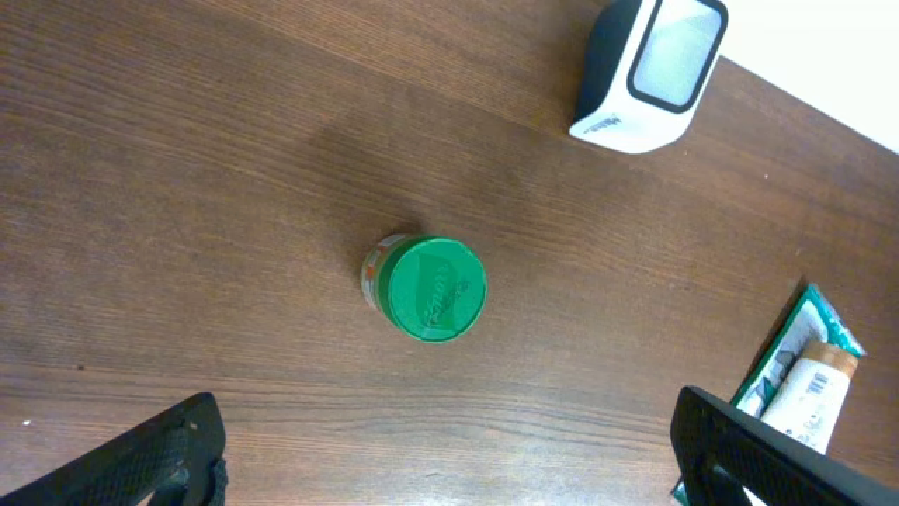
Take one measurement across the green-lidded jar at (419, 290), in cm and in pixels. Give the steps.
Actual size ≈ 6.3 cm
Edge pixels: (397, 327), (452, 239)
Size in pixels = √((452 - 397)² + (327 - 239)²) = 104 px
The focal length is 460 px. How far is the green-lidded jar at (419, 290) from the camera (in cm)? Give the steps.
Distance from the camera = focal length × actual size / size in pixels = 460 × 6.3 / 104 = 27.9 cm
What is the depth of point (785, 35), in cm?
43.3
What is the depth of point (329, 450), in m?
0.345
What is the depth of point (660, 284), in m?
0.464
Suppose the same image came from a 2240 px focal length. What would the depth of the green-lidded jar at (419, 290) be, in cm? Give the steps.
Distance from the camera = focal length × actual size / size in pixels = 2240 × 6.3 / 104 = 135.7 cm
